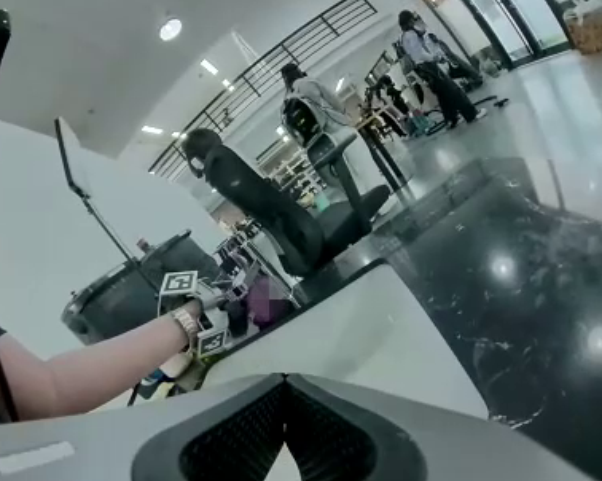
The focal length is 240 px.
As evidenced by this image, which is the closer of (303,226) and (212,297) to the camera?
(212,297)

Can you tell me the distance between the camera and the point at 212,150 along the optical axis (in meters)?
0.836

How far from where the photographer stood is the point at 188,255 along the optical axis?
196.2 cm

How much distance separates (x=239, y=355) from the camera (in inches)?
17.67

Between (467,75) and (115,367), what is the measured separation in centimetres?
598.6

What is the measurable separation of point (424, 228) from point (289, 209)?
0.628 m

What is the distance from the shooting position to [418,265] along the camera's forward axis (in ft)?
1.017

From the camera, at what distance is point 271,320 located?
46.8cm

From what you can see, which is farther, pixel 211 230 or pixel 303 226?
pixel 211 230

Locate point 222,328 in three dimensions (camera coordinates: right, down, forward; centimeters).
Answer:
(-12.8, 14.5, 36.5)

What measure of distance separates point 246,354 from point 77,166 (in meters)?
1.282

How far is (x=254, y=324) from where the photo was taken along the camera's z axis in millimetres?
460

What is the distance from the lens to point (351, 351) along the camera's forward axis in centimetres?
28.3

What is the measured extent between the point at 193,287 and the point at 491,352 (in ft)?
1.390

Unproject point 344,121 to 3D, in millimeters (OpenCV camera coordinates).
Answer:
(355, -947, 1822)

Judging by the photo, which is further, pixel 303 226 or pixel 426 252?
pixel 303 226

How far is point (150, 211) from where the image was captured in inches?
104.02

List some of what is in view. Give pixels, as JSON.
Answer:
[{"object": "black desk", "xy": [601, 303]}, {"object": "forearm", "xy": [77, 379]}, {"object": "white sink", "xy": [370, 335]}]
